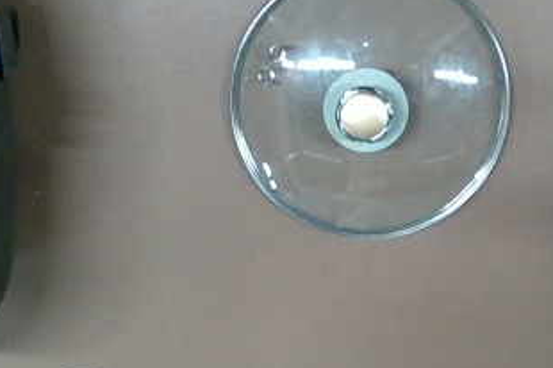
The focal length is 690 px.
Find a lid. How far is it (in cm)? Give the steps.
Position in the image: (371, 81)
Edge pixels: (232, 100), (509, 100)
Apparent span = 509 - 232 = 277 px
Physical span ≈ 24.0 cm
Depth = focal length · physical span / apparent span = 690 · 24.0 / 277 = 59.8 cm
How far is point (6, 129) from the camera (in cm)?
55.9
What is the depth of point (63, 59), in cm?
60.8
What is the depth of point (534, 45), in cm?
58.7
